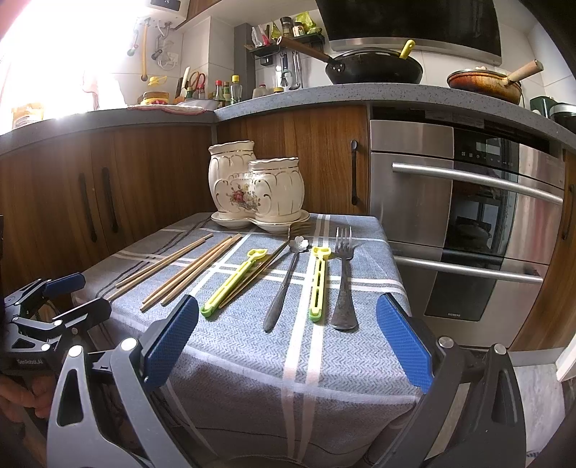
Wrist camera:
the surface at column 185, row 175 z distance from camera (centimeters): 59.1
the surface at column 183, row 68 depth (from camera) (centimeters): 92.6
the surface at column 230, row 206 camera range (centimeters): 37.6
